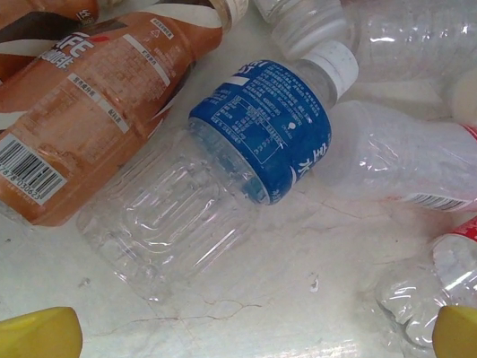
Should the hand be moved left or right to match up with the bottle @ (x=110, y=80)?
Left

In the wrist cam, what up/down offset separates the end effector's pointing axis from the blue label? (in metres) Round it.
Up by 0.04 m

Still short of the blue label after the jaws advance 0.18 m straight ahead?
No

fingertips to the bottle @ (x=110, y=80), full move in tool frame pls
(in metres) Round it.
Left by 0.06 m, up by 0.05 m and forward by 0.09 m

